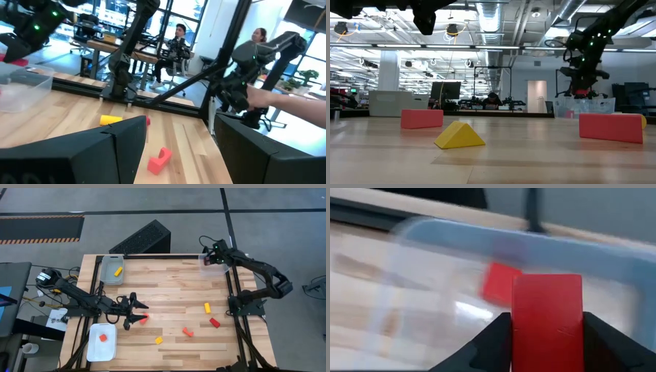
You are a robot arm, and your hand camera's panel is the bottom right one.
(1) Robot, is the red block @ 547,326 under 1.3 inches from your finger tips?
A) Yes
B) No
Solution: A
